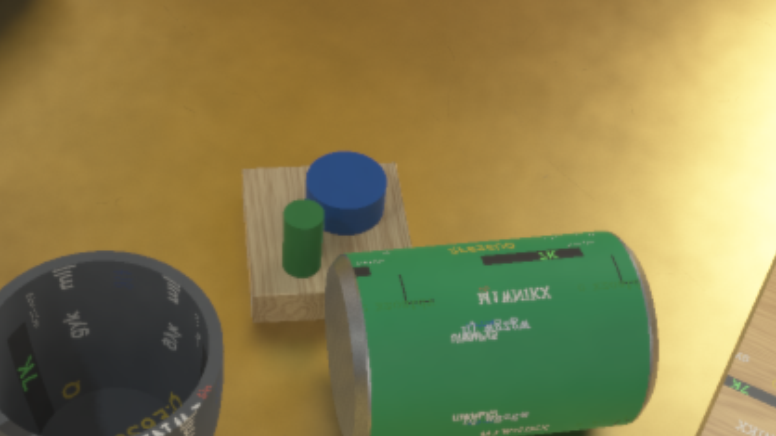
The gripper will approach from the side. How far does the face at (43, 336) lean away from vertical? 7°
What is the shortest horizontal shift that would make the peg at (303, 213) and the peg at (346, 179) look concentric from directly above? 3.8 centimetres
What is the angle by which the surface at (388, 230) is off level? 1°
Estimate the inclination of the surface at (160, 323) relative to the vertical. 6°
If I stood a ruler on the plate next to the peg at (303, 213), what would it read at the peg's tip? 3.0 centimetres
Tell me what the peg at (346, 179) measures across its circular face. 3.5 centimetres
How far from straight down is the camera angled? 43°
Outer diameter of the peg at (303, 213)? 1.6 centimetres
